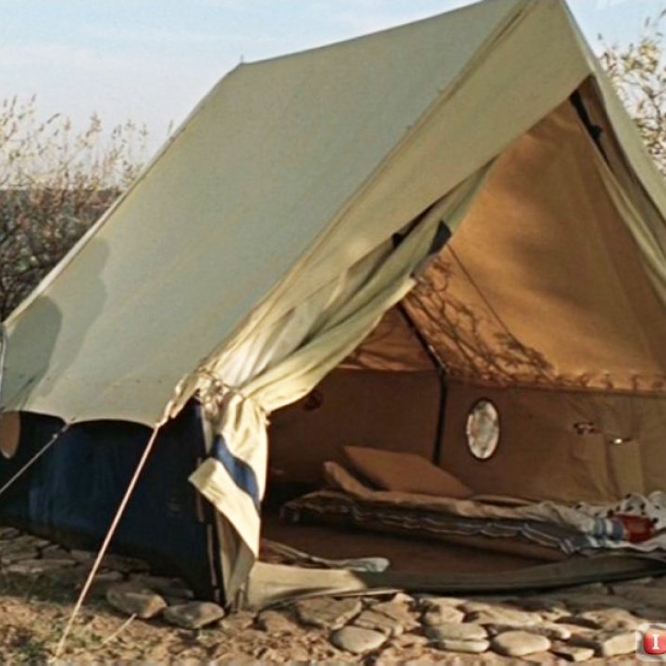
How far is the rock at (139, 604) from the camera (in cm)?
462.5
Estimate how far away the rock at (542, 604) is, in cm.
481.2
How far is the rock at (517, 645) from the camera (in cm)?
432.8
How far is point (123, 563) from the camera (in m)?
5.270
